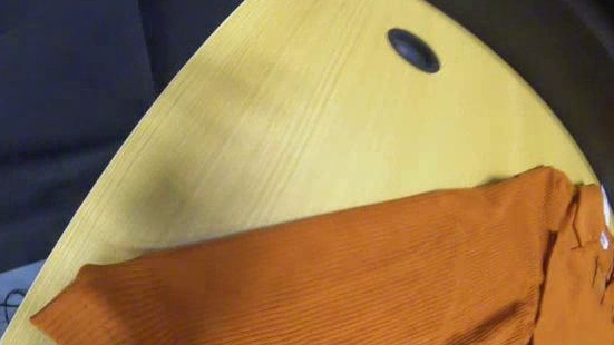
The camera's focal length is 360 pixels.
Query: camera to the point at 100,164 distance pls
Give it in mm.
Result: 656 millimetres
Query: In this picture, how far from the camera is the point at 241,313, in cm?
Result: 16.0 centimetres
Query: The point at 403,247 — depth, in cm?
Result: 21.1 centimetres
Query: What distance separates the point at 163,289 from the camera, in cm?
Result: 14.7 centimetres
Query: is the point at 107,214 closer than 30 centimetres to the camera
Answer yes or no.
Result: yes
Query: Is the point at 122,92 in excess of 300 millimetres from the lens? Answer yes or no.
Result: yes
